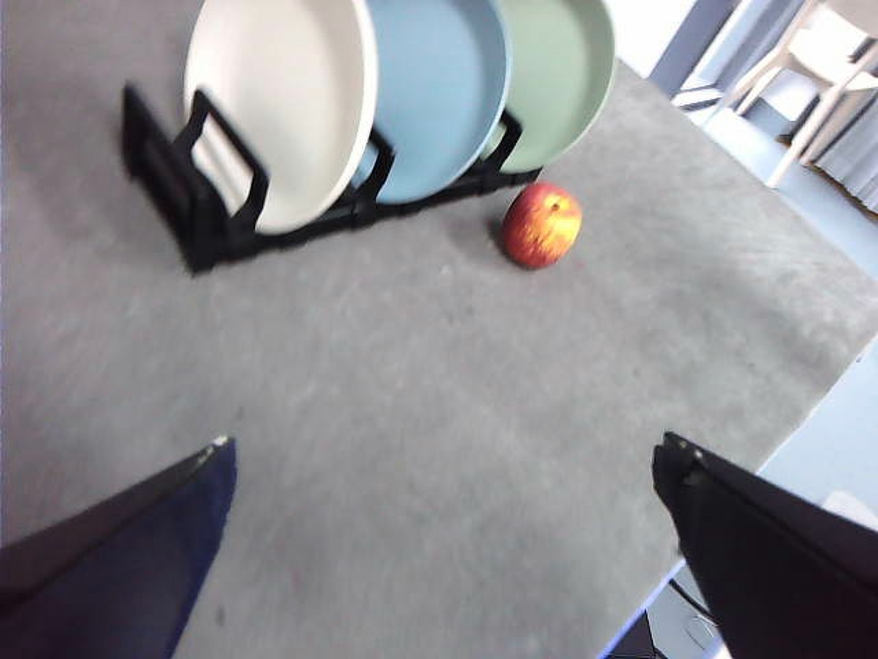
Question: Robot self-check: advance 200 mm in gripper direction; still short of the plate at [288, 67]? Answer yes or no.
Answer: yes

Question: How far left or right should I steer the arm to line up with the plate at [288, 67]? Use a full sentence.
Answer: I need to move sideways to line up with the plate at [288, 67], and the move is 0.124 m to the left.

